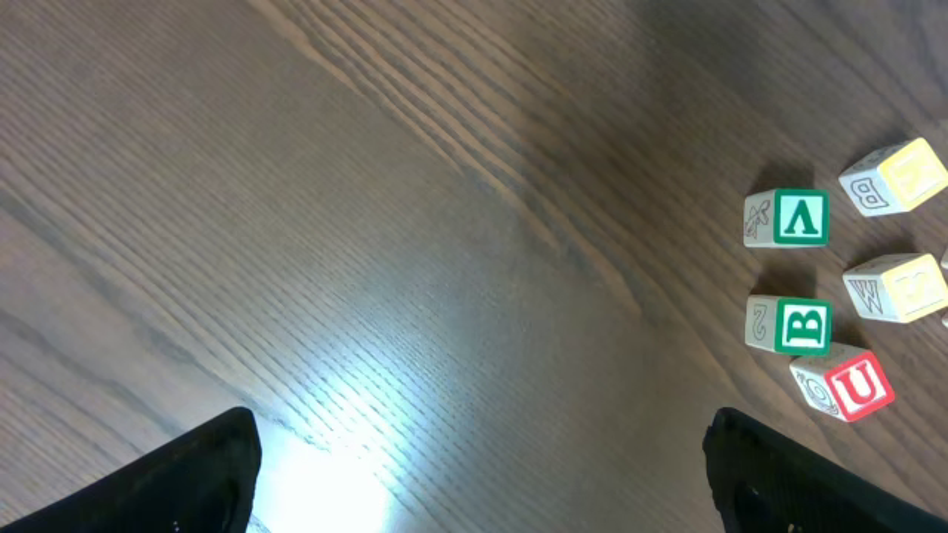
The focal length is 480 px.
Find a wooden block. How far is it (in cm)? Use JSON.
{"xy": [896, 176], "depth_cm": 25.9}
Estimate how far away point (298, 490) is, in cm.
29.3
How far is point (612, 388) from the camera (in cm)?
29.1
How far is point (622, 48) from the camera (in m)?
0.292
